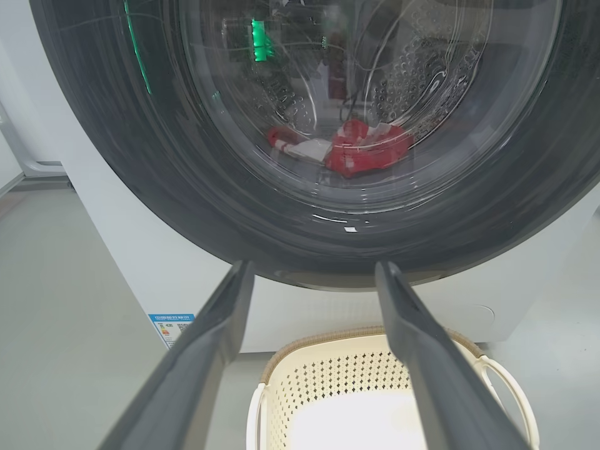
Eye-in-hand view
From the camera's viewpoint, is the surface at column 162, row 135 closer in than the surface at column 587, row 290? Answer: Yes.
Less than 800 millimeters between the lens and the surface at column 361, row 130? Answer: Yes.
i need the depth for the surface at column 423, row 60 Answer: 283 millimeters, roughly.
